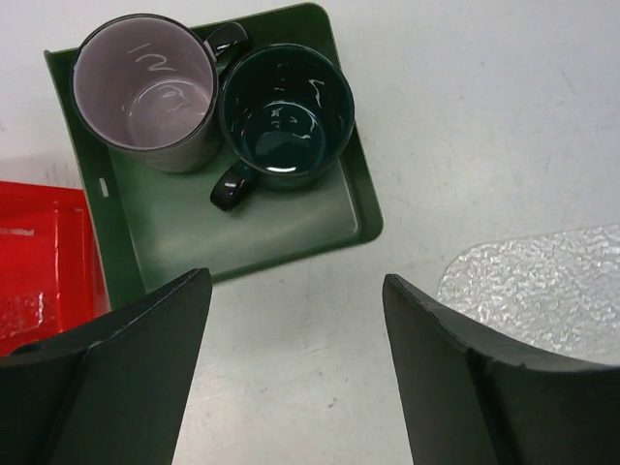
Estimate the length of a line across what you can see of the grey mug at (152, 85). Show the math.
Real size ≈ 8.9 cm
Edges: (132, 156), (172, 20)
Size in pixels = √((172 - 132)² + (156 - 20)²) = 142 px
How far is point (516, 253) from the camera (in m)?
0.346
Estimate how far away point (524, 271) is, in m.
0.346
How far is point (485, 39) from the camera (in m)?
0.351
